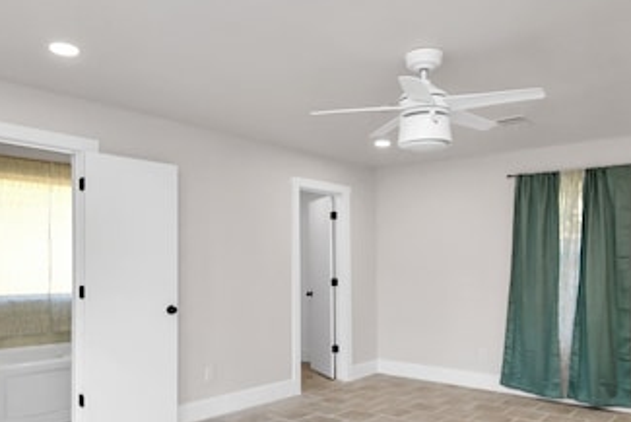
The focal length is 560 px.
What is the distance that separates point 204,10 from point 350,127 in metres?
2.33

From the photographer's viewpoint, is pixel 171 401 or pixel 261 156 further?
pixel 261 156

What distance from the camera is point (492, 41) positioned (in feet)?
10.0

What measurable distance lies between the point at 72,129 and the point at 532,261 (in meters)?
4.38

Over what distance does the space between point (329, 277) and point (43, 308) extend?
3.09 m

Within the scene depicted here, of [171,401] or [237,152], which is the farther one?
[237,152]

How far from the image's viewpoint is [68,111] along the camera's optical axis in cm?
398

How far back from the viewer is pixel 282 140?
5.39m

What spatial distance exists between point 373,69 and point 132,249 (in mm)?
2227

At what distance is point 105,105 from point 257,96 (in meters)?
1.18

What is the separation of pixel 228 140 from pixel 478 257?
2.96 m

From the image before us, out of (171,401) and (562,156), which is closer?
(171,401)

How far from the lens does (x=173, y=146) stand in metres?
4.67

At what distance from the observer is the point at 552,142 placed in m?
5.52

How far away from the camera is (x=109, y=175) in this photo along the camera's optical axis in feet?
13.5

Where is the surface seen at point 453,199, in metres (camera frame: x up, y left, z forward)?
(0.11, -1.54, 6.30)

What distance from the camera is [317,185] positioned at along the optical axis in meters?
6.06

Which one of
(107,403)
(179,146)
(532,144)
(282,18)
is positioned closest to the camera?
(282,18)

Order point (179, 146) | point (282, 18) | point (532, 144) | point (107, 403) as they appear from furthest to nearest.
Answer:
point (532, 144) → point (179, 146) → point (107, 403) → point (282, 18)

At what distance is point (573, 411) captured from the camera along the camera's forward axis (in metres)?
5.05

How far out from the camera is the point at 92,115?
412 cm

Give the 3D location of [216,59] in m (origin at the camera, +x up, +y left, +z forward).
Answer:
(0.87, 0.58, 3.30)

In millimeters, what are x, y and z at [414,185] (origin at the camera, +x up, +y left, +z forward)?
(278, -1156, 6605)
